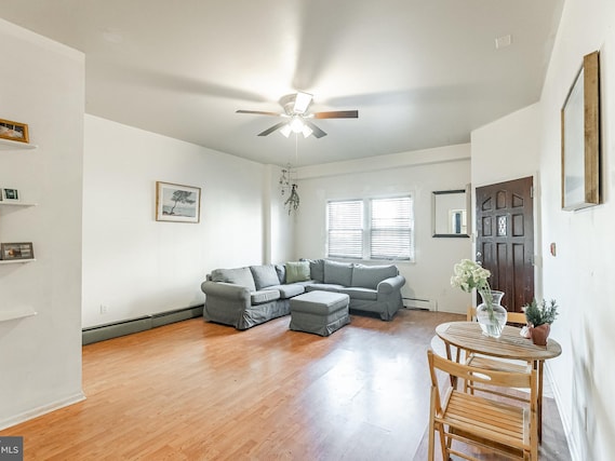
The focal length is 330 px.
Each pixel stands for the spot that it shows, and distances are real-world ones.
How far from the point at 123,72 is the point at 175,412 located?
3.02 metres

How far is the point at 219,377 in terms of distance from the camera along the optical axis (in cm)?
310

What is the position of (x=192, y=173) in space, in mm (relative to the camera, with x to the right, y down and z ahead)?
(-1924, -959, 5419)

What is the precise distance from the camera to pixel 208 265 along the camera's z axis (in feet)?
18.6

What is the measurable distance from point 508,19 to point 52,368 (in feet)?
14.0

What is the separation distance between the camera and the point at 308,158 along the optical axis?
21.2 feet

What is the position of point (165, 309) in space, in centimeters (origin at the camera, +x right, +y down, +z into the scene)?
(-218, 121, 494)

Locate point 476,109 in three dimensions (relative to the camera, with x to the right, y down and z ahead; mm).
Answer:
(2036, -1468, 4075)

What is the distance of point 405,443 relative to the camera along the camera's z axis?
2.19m

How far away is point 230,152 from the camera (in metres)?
5.97

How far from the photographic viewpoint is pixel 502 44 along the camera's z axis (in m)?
2.67

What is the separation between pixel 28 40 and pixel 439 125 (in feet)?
14.8

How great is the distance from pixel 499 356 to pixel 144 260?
4450 millimetres

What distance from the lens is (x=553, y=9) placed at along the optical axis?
89.6 inches

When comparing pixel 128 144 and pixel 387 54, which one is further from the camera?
pixel 128 144

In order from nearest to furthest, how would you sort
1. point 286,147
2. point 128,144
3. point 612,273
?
point 612,273
point 128,144
point 286,147

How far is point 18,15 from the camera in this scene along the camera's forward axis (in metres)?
2.23

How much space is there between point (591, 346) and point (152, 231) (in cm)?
488

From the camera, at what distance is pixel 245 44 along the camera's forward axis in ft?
8.56

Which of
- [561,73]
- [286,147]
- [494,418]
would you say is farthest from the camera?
[286,147]

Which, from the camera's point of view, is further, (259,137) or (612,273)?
(259,137)

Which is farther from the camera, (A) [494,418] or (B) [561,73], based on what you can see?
(B) [561,73]

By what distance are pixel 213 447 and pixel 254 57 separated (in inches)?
117
